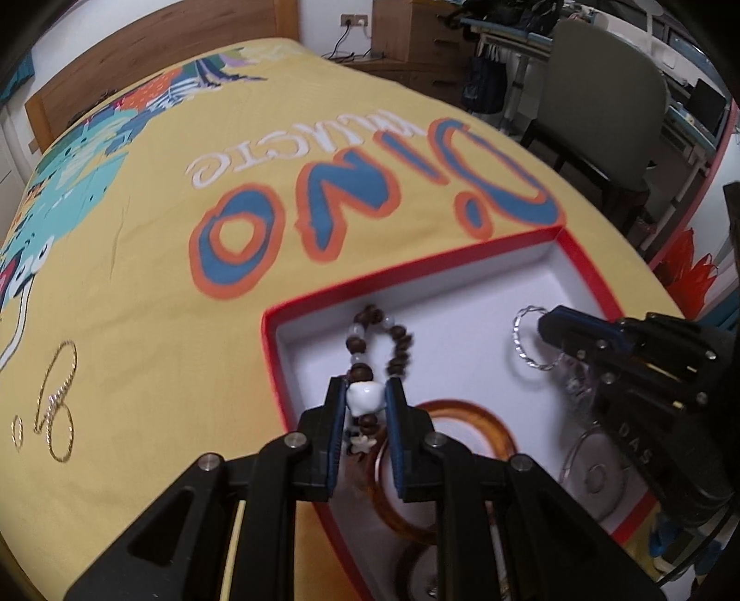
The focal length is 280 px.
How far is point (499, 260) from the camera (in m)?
0.167
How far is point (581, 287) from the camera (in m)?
0.161
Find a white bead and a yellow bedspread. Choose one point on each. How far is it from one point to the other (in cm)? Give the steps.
White bead: pixel (366, 397), depth ≈ 10.8 cm
Yellow bedspread: pixel (263, 174), depth ≈ 23.9 cm
Gap across the image ≈ 19.4 cm
Depth gap = 23.9 − 10.8 = 13.1 cm
Straight-line distance = √(gap across the image² + depth gap²) = √(19.4² + 13.1²) = 23.4 cm
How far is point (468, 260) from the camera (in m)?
0.155
